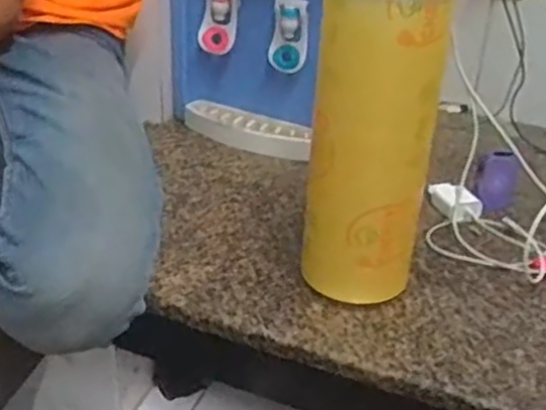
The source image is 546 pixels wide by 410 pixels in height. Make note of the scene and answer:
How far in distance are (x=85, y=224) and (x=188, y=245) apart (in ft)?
0.784

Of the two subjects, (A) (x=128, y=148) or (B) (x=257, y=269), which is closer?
(A) (x=128, y=148)

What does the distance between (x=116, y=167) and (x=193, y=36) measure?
1.274ft

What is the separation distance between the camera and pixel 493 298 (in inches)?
29.59

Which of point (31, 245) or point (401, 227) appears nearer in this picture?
point (31, 245)

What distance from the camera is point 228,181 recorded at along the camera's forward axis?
0.917 m

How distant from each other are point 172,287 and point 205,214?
5.41 inches

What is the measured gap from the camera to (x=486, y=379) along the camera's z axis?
65.3 centimetres

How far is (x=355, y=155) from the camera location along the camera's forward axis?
0.636m

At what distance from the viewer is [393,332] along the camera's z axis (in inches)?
27.27

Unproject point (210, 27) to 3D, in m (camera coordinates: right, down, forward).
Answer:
(-0.082, -0.230, 0.947)

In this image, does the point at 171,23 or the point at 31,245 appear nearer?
the point at 31,245

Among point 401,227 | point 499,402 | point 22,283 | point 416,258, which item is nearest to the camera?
point 22,283

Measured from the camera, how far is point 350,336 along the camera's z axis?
68.5cm

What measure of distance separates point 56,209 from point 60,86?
186 millimetres

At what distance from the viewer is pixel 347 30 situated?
1.954 feet

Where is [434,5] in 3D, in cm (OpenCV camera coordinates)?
(12.8, -15.8, 57.6)

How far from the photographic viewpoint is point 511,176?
33.72 inches

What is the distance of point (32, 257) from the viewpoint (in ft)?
1.817

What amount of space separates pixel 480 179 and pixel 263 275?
29.0cm

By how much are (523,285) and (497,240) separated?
7.7 cm

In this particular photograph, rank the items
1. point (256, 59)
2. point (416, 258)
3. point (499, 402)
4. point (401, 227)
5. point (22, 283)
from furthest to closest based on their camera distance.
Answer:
point (256, 59)
point (416, 258)
point (401, 227)
point (499, 402)
point (22, 283)

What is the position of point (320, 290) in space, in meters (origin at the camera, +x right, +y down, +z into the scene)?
(0.048, 0.085, 0.734)
